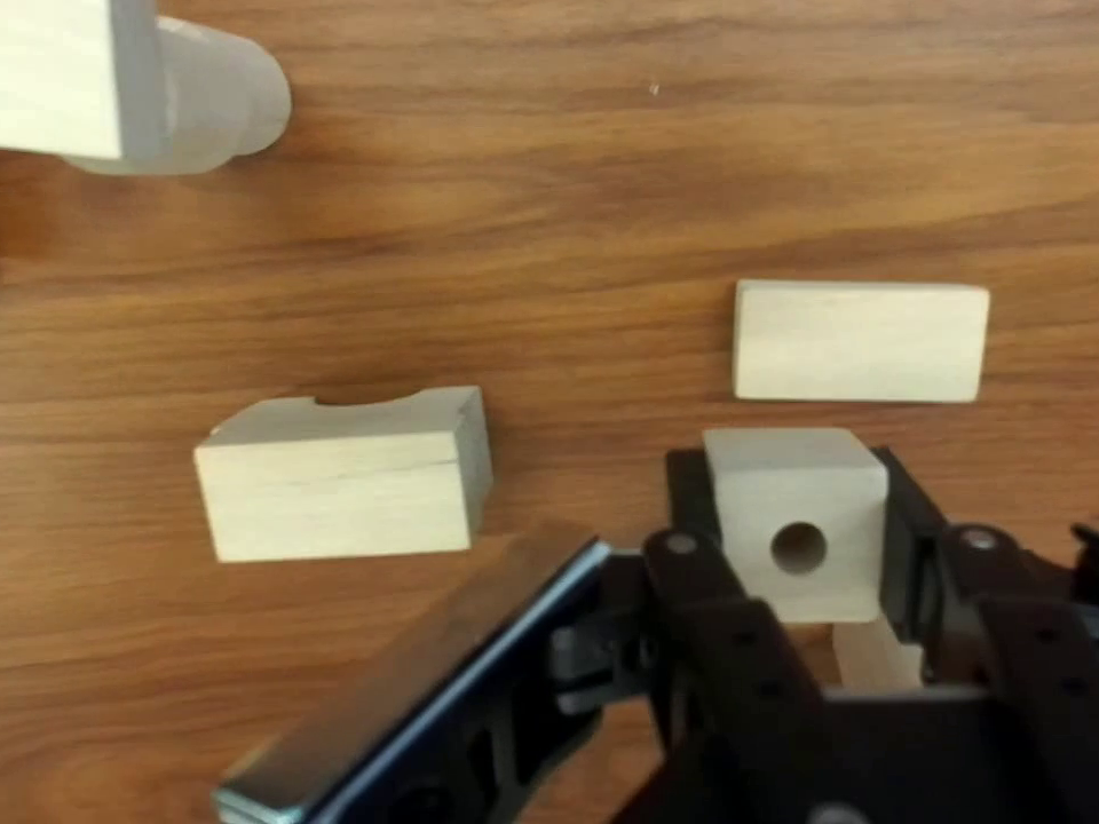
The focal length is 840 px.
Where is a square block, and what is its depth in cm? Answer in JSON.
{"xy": [799, 478], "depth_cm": 15.0}
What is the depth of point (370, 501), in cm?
18.9
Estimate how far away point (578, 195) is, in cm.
21.1
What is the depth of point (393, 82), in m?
0.205
